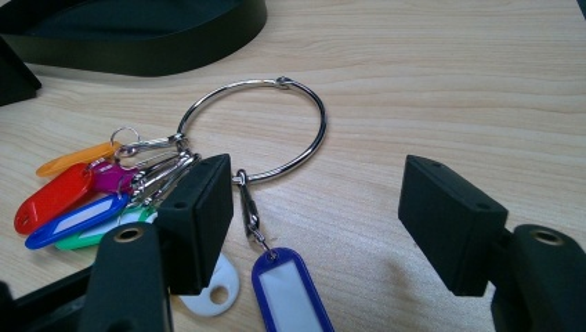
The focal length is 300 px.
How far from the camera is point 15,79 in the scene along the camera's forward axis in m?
0.230

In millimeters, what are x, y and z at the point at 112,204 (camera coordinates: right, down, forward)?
(-87, 18, 144)

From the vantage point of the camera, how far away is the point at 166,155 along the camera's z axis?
170mm

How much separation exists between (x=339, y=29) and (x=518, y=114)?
141 millimetres

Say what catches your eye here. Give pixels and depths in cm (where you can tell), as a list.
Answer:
- blue tag (286, 293): 11.0 cm
- steel key ring (304, 97)

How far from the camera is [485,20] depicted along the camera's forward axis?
0.216m

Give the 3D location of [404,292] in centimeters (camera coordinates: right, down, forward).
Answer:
(4.0, 4.6, 10.8)

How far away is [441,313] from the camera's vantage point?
102 millimetres

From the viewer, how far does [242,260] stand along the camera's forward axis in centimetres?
12.5

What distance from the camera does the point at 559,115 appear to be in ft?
0.494

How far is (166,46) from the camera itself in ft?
0.698

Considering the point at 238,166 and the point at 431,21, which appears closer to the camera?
the point at 238,166

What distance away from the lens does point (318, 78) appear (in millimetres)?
200

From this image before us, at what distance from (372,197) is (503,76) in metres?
0.117

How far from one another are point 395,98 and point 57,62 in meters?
0.289

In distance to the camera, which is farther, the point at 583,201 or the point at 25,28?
the point at 25,28

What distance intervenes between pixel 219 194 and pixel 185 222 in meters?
0.020

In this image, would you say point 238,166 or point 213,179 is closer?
point 213,179
